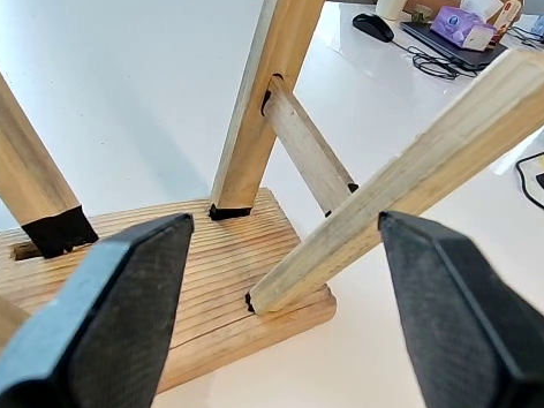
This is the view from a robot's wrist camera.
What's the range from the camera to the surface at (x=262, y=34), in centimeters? Around 20.9 cm.
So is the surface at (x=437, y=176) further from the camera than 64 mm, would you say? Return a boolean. True
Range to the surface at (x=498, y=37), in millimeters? Somewhere near 886 mm.
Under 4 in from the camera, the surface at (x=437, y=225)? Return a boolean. True
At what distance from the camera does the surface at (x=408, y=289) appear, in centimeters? Approximately 8.2 cm.
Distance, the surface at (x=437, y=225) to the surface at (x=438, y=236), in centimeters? I'd say 1.0 cm.
